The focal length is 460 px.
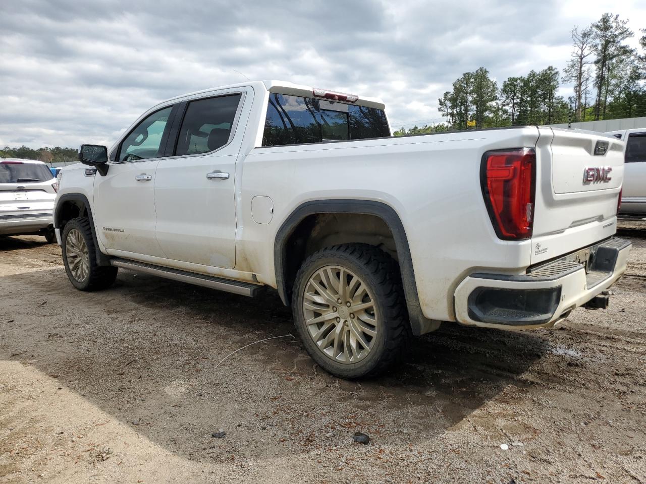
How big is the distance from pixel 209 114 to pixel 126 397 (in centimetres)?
235

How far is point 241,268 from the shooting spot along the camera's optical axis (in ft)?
11.6

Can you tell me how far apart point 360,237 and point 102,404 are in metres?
1.92

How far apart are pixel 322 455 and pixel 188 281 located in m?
2.25

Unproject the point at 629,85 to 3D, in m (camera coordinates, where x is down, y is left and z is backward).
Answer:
(-16.04, -31.33, -47.19)

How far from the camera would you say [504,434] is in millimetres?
2334

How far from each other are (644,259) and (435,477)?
5.63 m

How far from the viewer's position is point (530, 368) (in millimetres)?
3072

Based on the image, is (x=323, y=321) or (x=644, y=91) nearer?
(x=323, y=321)

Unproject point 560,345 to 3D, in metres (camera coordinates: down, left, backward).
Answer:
(0.77, -1.78, -3.46)

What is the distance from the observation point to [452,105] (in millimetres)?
49625

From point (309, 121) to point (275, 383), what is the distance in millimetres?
2199

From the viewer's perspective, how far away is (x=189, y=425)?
8.31 feet

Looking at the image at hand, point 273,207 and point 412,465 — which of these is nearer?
point 412,465

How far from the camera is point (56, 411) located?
2.72 meters

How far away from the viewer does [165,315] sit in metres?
4.51

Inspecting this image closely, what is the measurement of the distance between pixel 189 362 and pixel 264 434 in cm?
116

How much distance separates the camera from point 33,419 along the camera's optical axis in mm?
2635

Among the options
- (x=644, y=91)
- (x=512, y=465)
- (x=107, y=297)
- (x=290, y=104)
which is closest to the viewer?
(x=512, y=465)

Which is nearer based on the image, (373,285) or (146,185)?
(373,285)

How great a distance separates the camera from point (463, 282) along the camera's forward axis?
92.4 inches

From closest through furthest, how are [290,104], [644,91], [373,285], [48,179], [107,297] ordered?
[373,285] < [290,104] < [107,297] < [48,179] < [644,91]

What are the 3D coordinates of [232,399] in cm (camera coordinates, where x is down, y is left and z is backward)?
(96, 55, -279)
